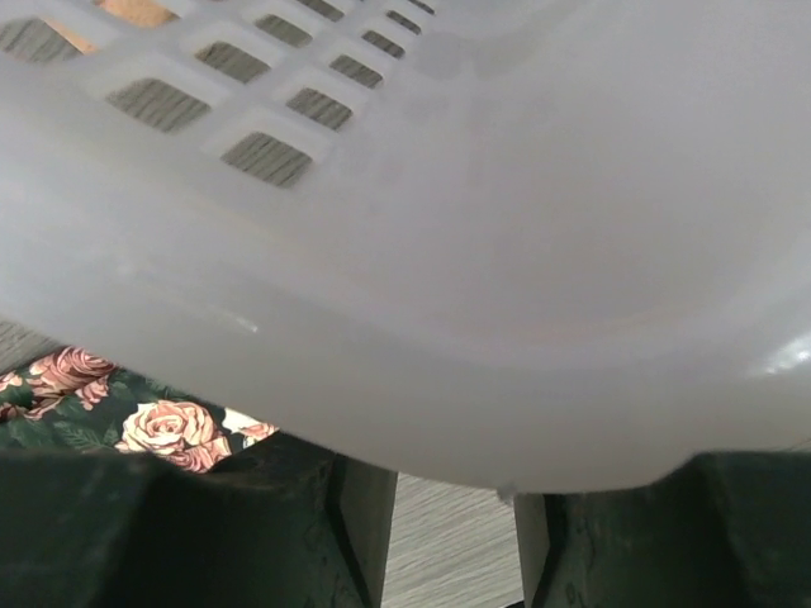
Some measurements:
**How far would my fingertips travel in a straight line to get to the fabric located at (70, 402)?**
The fabric located at (70, 402) is 0.119 m away.

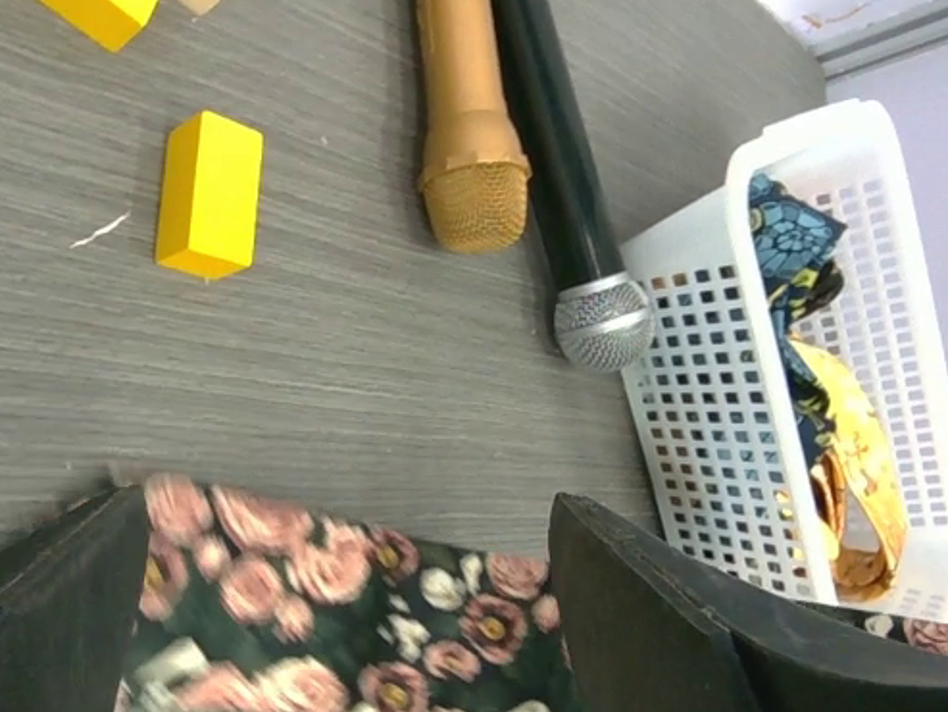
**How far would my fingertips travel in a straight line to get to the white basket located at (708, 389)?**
The white basket located at (708, 389) is 0.327 m away.

